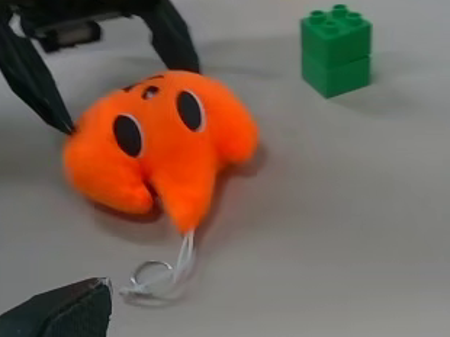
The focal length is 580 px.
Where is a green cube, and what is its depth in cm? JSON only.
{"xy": [338, 34], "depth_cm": 31.5}
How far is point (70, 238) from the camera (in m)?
0.267
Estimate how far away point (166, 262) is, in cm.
24.9
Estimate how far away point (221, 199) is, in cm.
27.7
